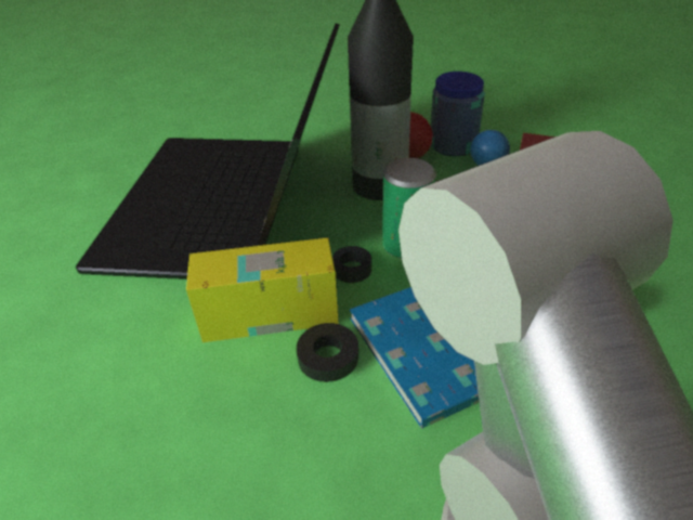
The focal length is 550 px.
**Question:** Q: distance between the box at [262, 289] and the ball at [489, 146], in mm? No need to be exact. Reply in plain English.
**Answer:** About 461mm.

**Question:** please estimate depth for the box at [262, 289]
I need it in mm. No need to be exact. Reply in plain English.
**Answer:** The depth is 607mm.

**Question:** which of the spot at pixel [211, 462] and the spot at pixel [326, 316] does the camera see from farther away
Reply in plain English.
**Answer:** The spot at pixel [326, 316] is more distant.

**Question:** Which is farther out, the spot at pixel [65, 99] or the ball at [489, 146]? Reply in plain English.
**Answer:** The more distant is the spot at pixel [65, 99].

